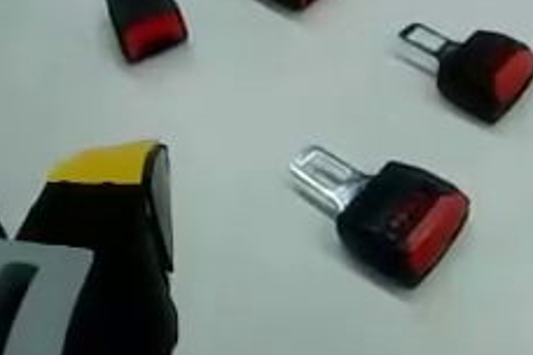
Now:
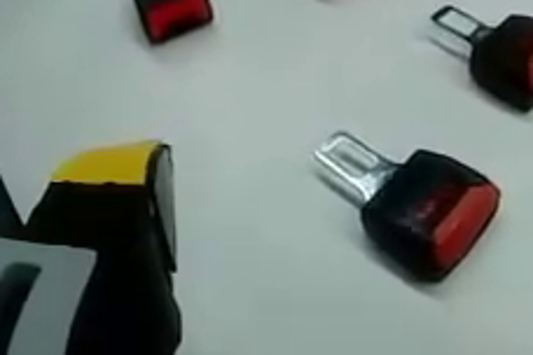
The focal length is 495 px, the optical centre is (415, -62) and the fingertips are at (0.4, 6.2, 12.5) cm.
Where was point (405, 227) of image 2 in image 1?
[379, 235]
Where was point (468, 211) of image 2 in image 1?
[440, 219]
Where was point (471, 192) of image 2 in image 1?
[441, 201]
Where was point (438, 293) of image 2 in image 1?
[413, 299]
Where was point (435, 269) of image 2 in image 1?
[410, 276]
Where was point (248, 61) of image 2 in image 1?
[223, 79]
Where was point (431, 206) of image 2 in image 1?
[403, 215]
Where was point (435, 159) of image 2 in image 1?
[406, 171]
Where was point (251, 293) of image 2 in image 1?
[235, 302]
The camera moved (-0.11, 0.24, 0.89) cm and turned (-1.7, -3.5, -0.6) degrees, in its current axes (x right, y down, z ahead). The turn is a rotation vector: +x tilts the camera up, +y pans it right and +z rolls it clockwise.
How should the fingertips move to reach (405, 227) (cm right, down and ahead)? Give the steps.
Same point in image 1: (379, 235)
Lens distortion: too large to triangulate
Depth by eye ≈ 17.7 cm
Right of the camera ≈ -0.4 cm
Down from the camera ≈ 11.8 cm
Offset = (right, down, depth) - fingertips = (-0.4, 11.8, 17.7) - (0.4, 6.2, 12.5) = (-0.8, 5.6, 5.2) cm
Between the fingers? no
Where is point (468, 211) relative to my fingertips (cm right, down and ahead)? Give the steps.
Same point in image 1: (440, 219)
Lens distortion: too large to triangulate
Depth by eye ≈ 18.3 cm
Right of the camera ≈ 2.2 cm
Down from the camera ≈ 11.4 cm
Offset = (right, down, depth) - fingertips = (2.2, 11.4, 18.3) - (0.4, 6.2, 12.5) = (1.8, 5.2, 5.8) cm
Between the fingers? no
